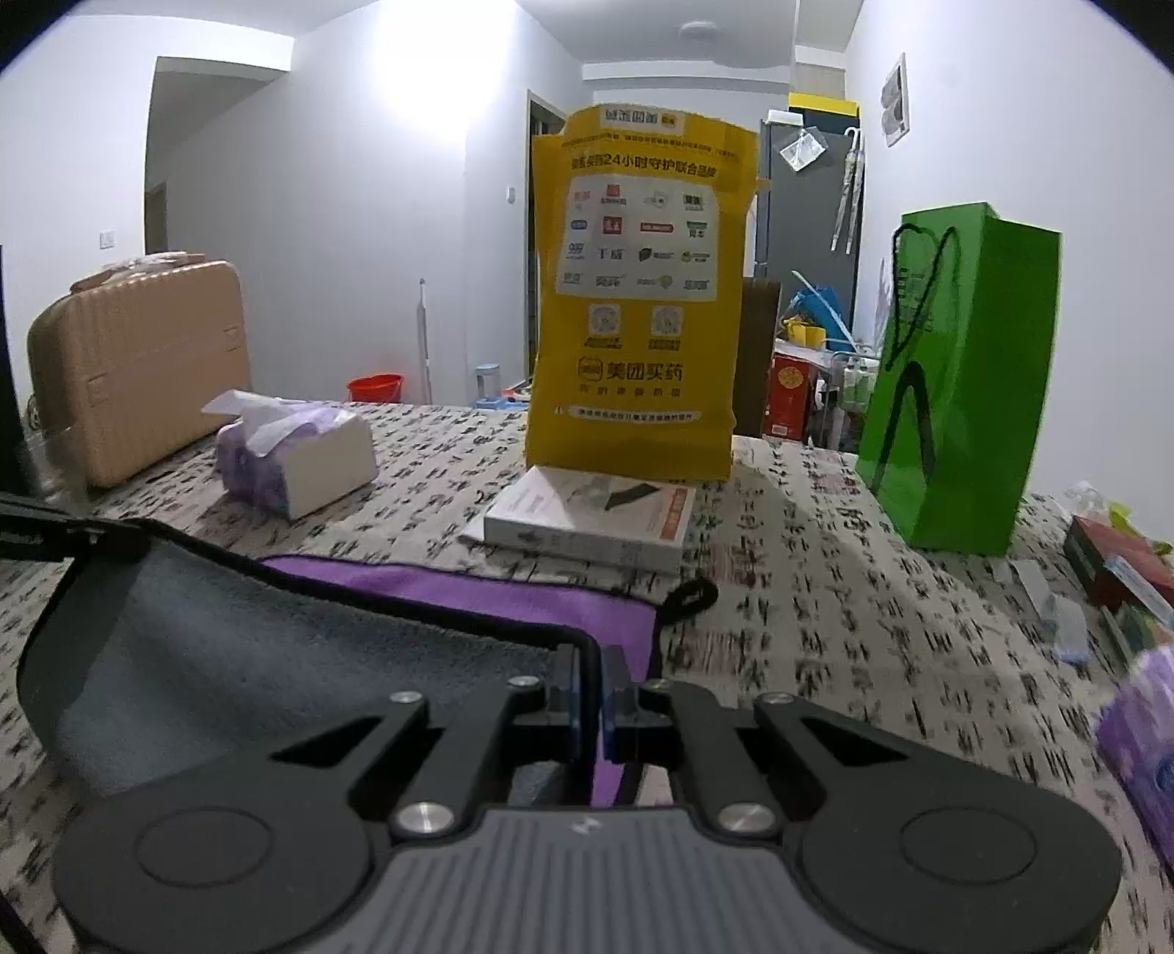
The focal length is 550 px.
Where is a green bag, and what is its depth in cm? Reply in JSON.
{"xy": [952, 425], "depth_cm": 32.5}
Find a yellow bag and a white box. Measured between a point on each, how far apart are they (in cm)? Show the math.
Yellow bag: pixel (642, 197), depth ≈ 32.8 cm
White box: pixel (577, 514), depth ≈ 35.9 cm
Difference in the image plane ≈ 22.6 cm
Depth difference = 35.9 − 32.8 = 3.1 cm
Total distance = √(difference in the image plane² + depth difference²) = √(22.6² + 3.1²) = 22.8 cm
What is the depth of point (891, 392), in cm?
42.9
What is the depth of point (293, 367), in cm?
298.2
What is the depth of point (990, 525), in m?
0.346
